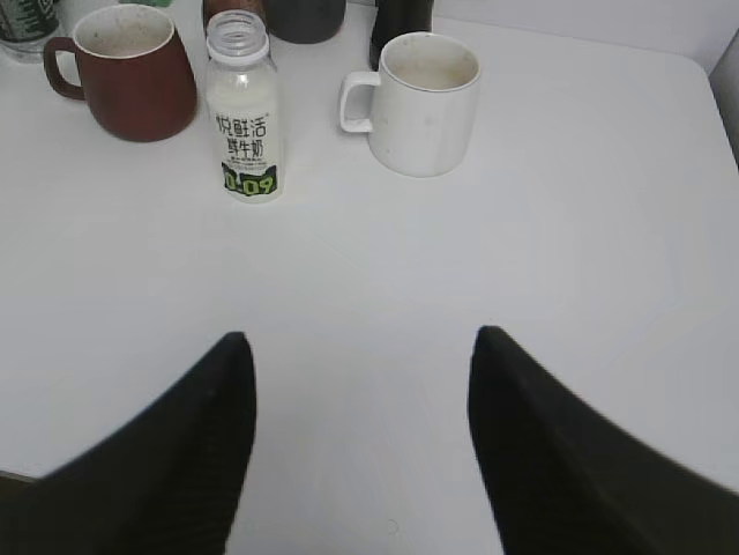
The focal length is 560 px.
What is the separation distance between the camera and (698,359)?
15.74 inches

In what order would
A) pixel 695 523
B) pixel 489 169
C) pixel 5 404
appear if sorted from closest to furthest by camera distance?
1. pixel 695 523
2. pixel 5 404
3. pixel 489 169

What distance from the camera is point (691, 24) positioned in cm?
60.3

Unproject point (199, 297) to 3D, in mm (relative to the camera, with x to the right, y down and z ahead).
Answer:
(-121, 28, 398)

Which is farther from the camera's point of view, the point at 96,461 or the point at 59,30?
the point at 59,30

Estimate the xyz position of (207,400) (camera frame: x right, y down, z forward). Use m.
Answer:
(-0.027, 0.023, 0.093)

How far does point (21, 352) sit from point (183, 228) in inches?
5.25

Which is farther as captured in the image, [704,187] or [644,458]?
[704,187]

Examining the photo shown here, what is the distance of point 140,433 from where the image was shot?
0.272 feet

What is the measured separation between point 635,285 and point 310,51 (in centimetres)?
38.1

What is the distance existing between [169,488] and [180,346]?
0.317 meters

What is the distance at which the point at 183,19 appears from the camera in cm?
60.4

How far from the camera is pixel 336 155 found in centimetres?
49.4

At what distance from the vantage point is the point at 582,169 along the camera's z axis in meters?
0.506

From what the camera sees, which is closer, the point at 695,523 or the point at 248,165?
the point at 695,523

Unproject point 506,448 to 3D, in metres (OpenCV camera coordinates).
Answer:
(0.024, 0.034, 0.101)

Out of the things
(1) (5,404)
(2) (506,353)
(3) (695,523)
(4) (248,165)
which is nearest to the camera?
(3) (695,523)

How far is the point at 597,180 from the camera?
499mm

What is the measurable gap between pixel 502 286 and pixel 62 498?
0.380 m

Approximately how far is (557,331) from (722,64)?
0.420 meters

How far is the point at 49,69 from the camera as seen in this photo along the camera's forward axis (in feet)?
1.545

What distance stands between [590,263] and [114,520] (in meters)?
0.428

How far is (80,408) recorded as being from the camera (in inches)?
13.66
